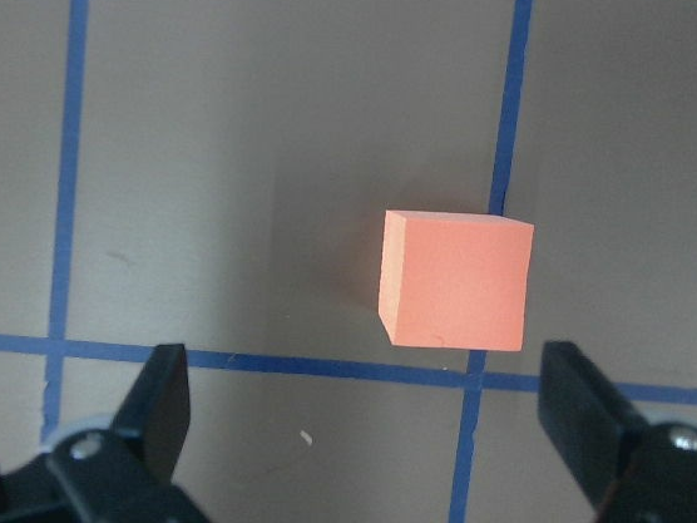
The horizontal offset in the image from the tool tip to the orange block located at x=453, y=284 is 0.049 m to the right.
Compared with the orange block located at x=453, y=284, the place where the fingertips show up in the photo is lower.
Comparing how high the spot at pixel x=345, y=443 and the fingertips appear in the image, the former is lower.
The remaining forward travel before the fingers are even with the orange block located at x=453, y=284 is 0.118 m.
